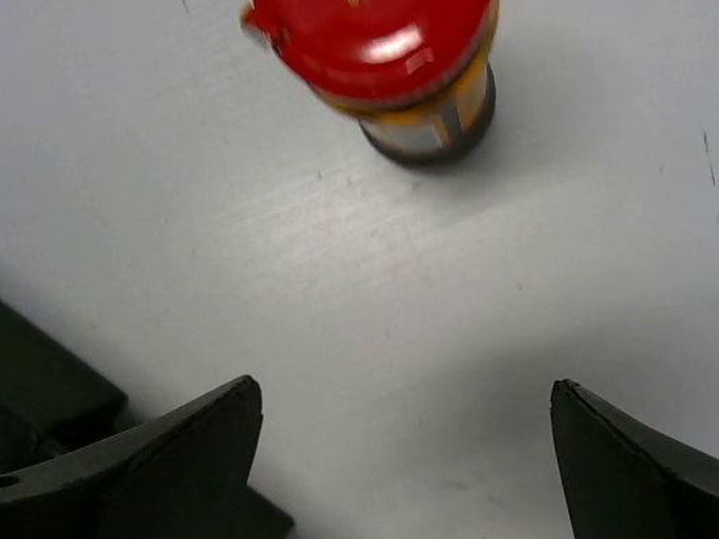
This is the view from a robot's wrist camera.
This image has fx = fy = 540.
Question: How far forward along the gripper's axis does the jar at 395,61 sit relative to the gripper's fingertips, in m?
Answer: Around 0.062 m

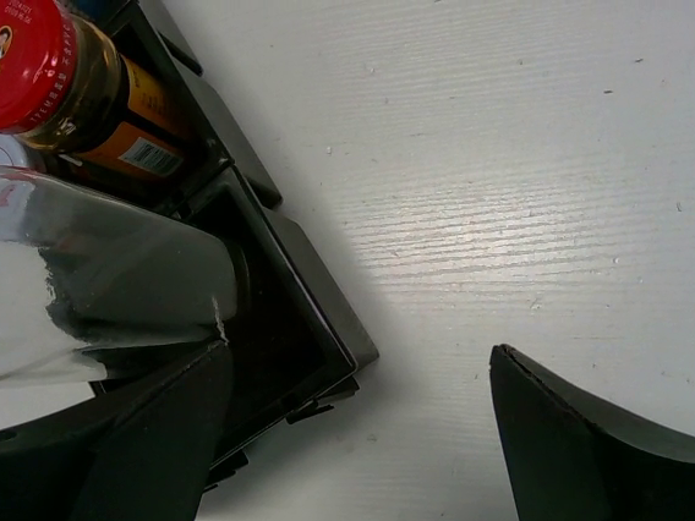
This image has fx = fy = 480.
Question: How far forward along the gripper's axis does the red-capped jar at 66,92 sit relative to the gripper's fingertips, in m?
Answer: Around 0.117 m

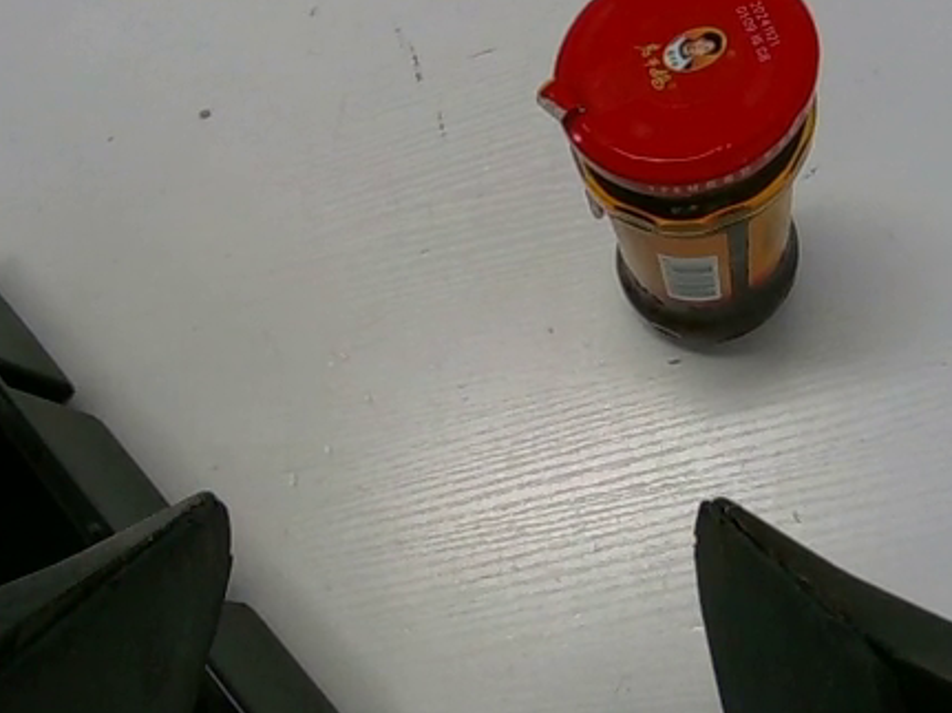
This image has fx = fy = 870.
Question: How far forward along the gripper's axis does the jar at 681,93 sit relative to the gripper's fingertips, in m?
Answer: Around 0.116 m

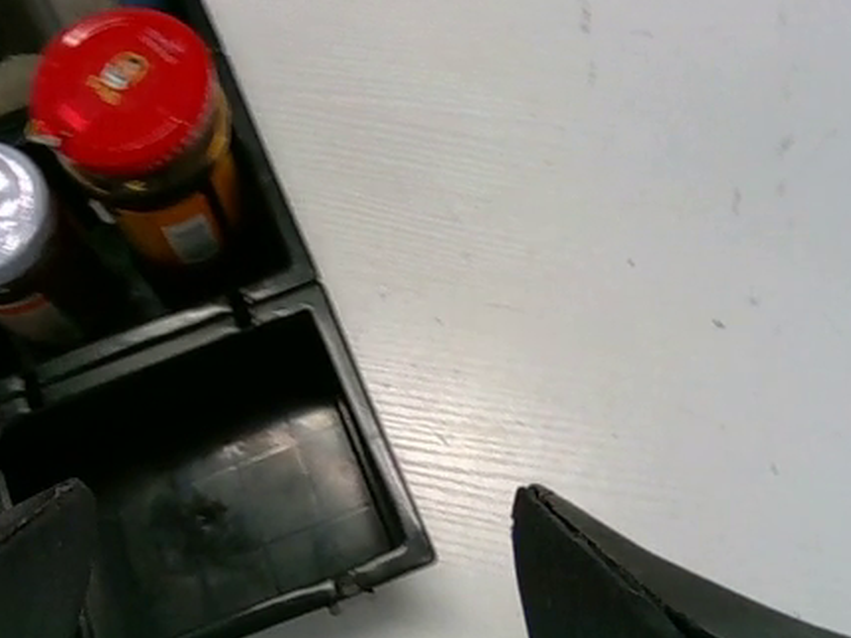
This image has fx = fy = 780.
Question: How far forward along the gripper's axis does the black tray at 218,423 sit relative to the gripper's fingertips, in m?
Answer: Around 0.153 m

